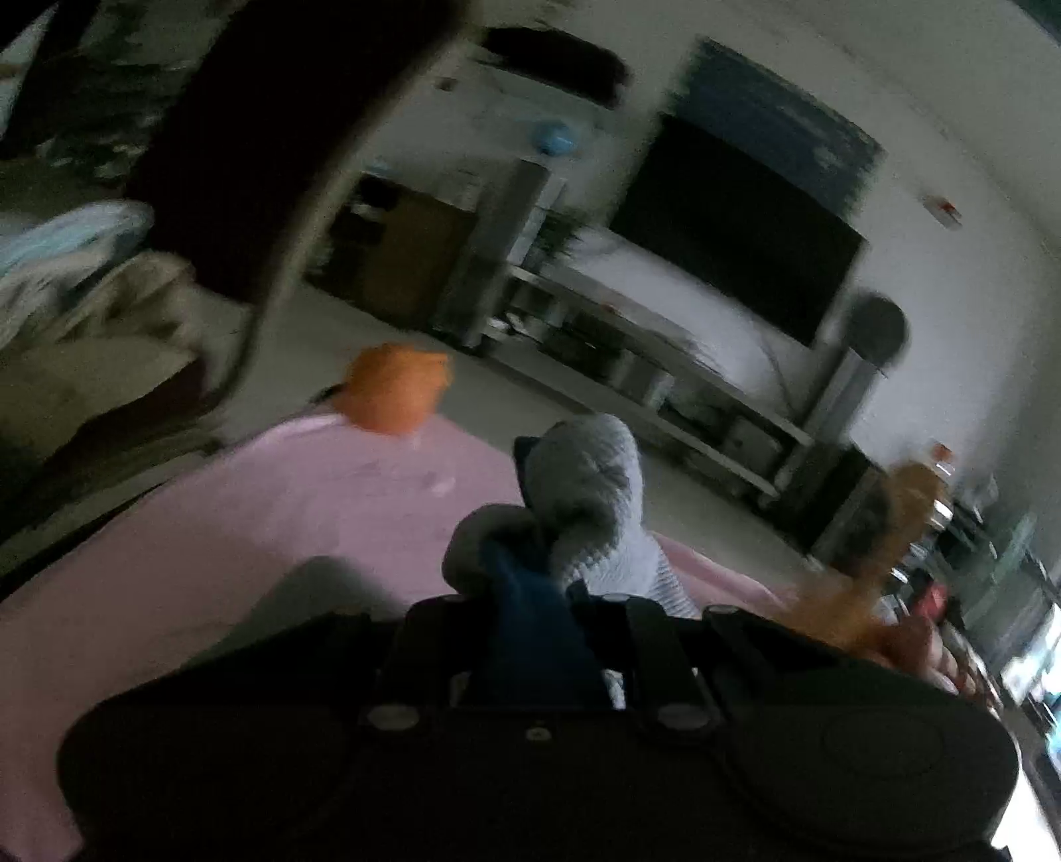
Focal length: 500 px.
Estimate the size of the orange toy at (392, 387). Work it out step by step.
Real size ~ 9.1 cm
Endpoints: (371, 430), (414, 347)
Size in the image = sqrt((414 - 371)**2 + (430 - 347)**2) = 93 px
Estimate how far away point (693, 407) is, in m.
2.354
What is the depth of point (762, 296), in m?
2.112
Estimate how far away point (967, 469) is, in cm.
215.3
